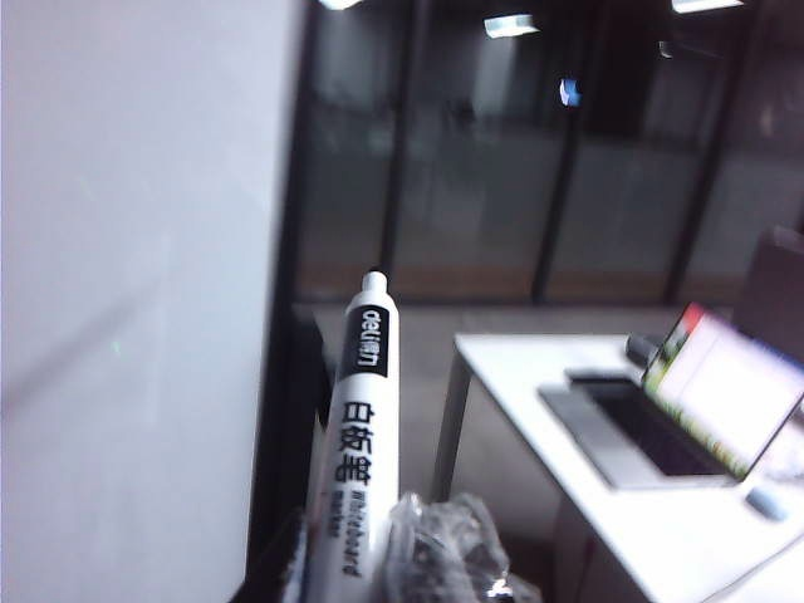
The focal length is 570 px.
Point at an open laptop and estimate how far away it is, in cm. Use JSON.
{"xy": [679, 402], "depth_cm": 114.6}
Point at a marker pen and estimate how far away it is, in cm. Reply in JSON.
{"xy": [358, 440], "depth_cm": 10.3}
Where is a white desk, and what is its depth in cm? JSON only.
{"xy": [540, 402], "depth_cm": 115.4}
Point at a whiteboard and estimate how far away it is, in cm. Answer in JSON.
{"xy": [140, 289], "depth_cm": 32.9}
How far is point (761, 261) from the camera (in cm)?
107.9
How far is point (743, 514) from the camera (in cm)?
91.6
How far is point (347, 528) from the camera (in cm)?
8.9
